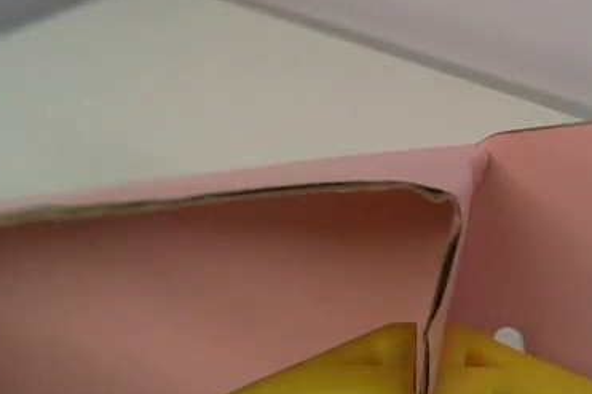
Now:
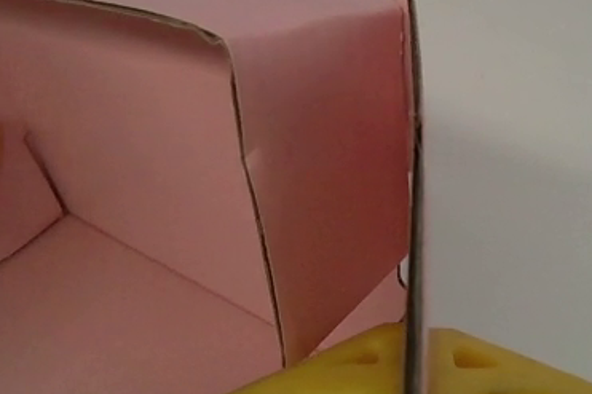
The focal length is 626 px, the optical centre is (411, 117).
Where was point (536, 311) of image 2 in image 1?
out of view
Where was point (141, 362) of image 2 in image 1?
out of view
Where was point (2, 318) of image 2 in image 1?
out of view
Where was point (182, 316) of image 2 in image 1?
out of view
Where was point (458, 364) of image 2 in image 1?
on the gripper
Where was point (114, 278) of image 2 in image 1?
out of view
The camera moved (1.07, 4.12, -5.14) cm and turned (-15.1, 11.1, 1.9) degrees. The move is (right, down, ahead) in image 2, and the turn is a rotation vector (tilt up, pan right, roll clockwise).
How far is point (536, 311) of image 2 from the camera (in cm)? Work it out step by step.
Same point in image 1: out of view, so can't triangulate
Depth ≈ 32.3 cm
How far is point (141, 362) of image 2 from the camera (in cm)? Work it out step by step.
Same point in image 1: out of view, so can't triangulate
Depth ≈ 25.9 cm
